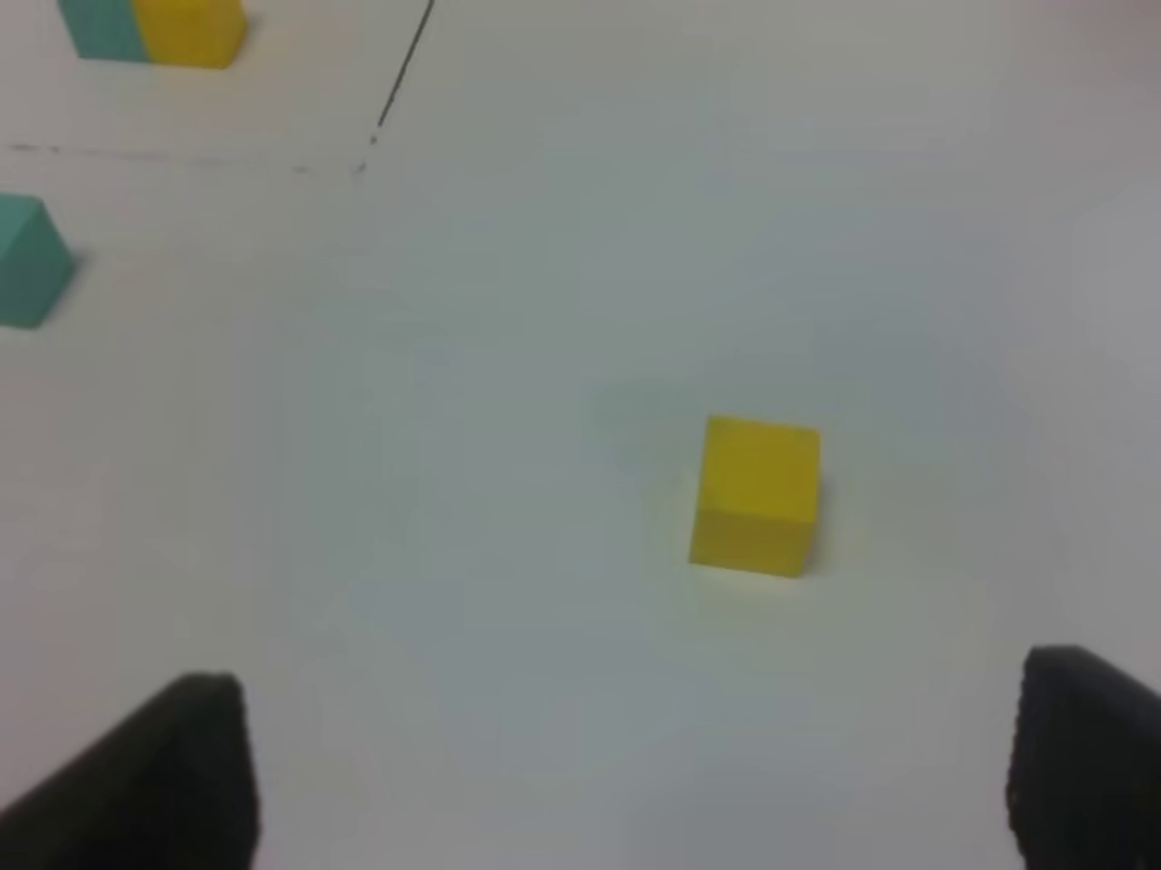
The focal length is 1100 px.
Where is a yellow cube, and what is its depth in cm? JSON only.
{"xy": [759, 493], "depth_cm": 38.0}
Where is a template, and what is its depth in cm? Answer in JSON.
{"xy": [153, 31], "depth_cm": 56.8}
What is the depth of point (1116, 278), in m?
0.50
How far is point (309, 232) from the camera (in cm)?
50.6
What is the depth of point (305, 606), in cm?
38.7
